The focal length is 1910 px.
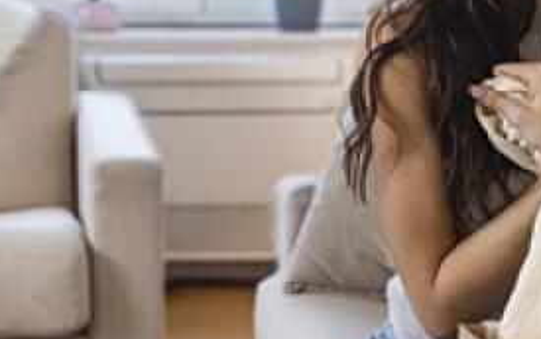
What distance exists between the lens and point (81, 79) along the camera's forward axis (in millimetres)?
5181

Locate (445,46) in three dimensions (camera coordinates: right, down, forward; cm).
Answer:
(17, -12, 183)

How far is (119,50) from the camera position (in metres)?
5.27

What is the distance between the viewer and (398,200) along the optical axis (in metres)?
1.81

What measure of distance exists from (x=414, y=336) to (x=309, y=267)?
3.90 feet

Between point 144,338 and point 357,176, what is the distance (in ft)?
5.25

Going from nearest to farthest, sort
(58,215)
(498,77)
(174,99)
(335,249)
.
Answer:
(498,77) < (335,249) < (58,215) < (174,99)

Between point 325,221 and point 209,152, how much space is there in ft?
7.12

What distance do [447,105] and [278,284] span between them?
139 centimetres

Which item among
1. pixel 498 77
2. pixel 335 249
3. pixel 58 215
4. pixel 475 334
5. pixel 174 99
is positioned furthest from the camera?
pixel 174 99

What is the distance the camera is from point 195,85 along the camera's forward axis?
205 inches

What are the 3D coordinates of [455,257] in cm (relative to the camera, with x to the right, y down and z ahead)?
(17, 8, 175)

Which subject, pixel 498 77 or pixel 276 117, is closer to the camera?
pixel 498 77

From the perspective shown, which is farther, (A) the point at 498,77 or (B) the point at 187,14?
(B) the point at 187,14

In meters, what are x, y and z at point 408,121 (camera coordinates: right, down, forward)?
(0.13, -0.05, 1.82)

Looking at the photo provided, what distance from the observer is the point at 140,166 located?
11.6 feet

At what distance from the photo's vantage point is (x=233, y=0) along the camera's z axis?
5.60m

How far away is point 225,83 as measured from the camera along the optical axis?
5209 millimetres

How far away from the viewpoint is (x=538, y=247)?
1.42 meters

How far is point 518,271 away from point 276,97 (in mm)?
3550

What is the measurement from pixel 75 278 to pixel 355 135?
160cm

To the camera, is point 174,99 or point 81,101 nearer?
point 81,101

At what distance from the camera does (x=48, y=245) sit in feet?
11.4
